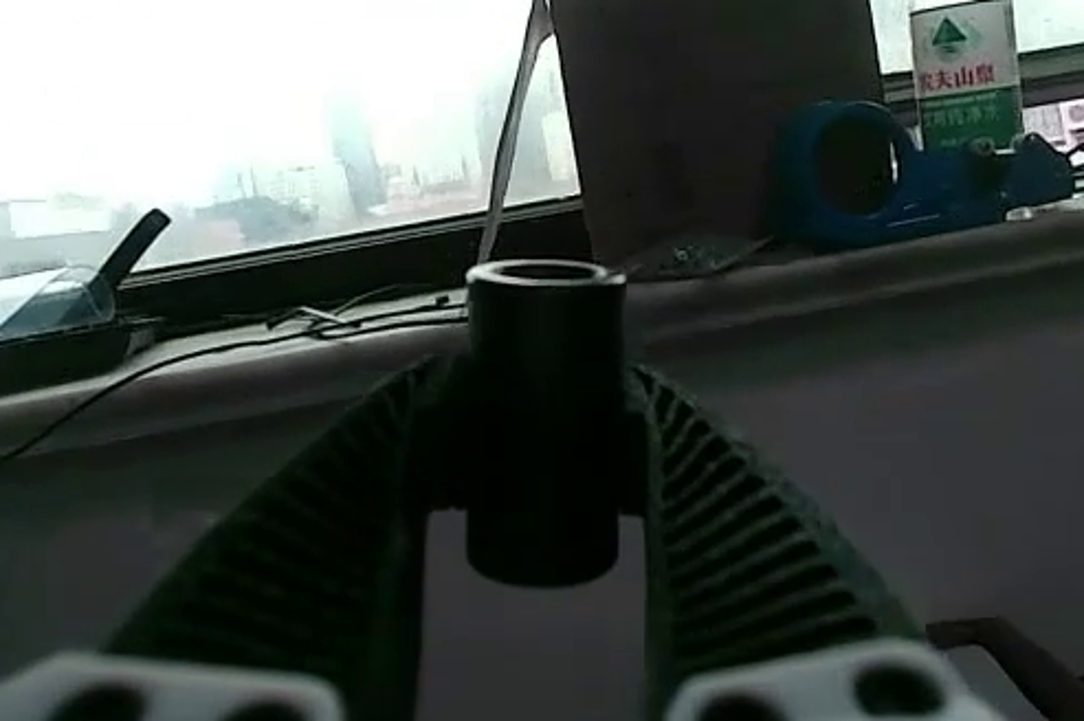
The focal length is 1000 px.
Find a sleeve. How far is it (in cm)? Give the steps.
Location: (548, 436)
Opposite edges: (452, 419), (627, 428)
Size in pixels = √((627 - 452)² + (428 - 419)²) = 175 px
True size ≈ 2.3 cm
Distance from the camera = focal length · true size / size in pixels = 1000 · 2.3 / 175 = 13.1 cm
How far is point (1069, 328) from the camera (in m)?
0.578
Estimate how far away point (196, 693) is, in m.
0.074
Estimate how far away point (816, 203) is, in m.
0.552
